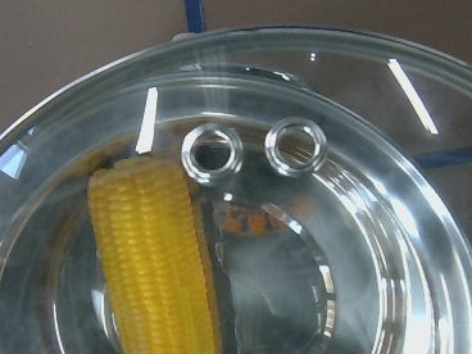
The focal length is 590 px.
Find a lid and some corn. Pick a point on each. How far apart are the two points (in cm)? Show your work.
Lid: at (367, 168), depth ≈ 25.3 cm
Corn: at (148, 226), depth ≈ 25.2 cm
Offset in the image plane ≈ 9.7 cm
Depth offset = 25.3 − 25.2 = 0.1 cm
Total distance = √(offset in the image plane² + depth offset²) = √(9.7² + 0.1²) = 9.7 cm
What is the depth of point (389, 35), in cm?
36.6
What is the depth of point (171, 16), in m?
0.363
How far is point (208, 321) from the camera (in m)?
0.271
